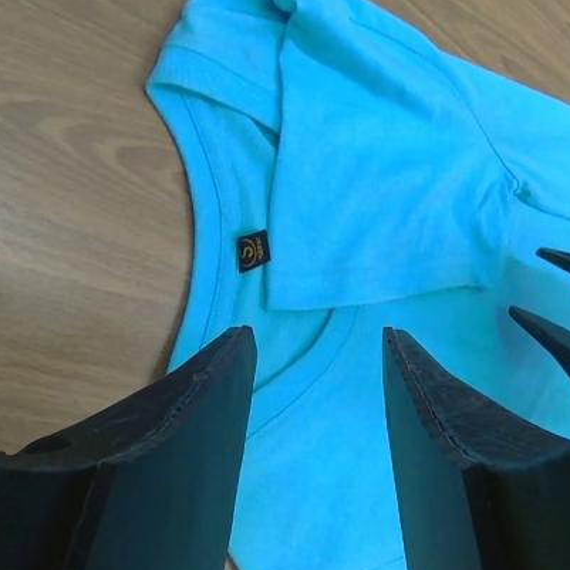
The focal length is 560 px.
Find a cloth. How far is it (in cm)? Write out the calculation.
Pixel: (407, 176)
Edge pixels: (238, 564), (504, 78)
Apparent span = √((504 - 238)² + (564 - 78)²) = 554 px
Actual span ≈ 33.0 cm
Depth = focal length · actual span / apparent span = 560 · 33.0 / 554 = 33.4 cm
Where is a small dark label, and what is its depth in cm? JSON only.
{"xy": [255, 255], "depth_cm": 26.3}
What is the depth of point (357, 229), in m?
0.295
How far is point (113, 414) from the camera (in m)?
0.088
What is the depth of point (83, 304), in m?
0.228
